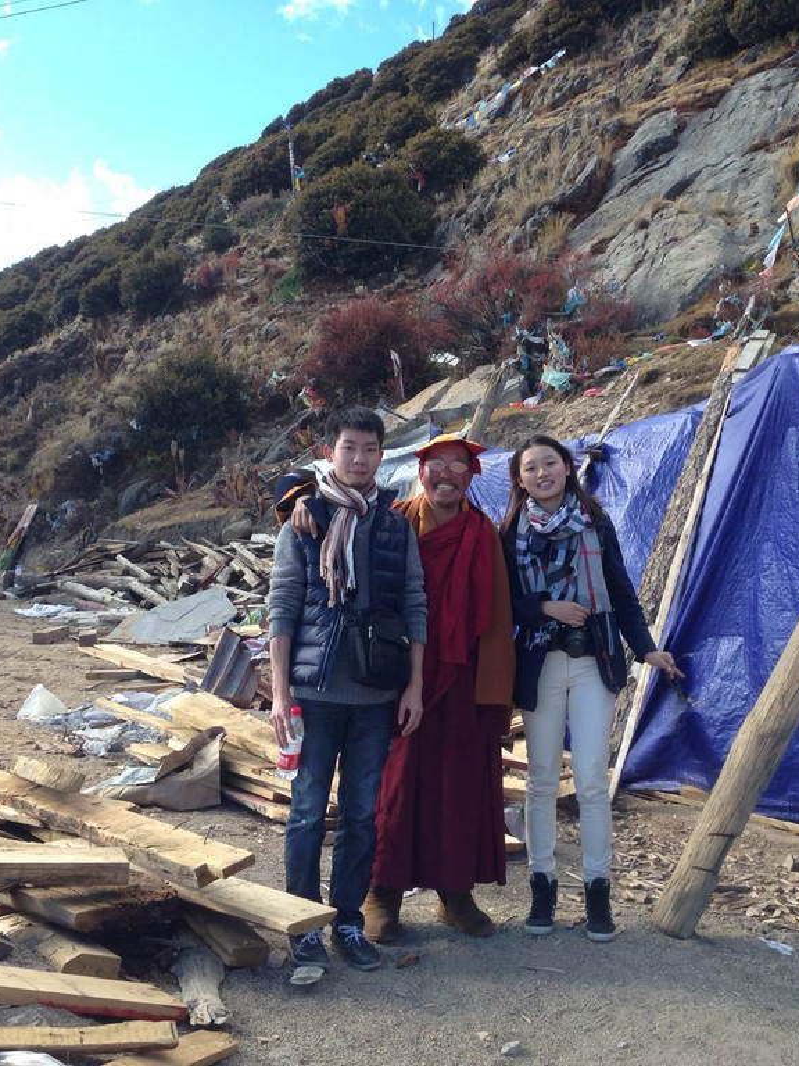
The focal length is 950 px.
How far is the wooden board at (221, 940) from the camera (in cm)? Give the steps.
Endpoints: (189, 904), (252, 968)
Real size ≈ 29.0 cm
Size in pixels = √((252 - 189)² + (968 - 904)²) = 90 px
Distance = focal length · real size / size in pixels = 950 · 29.0 / 90 = 306.1 cm
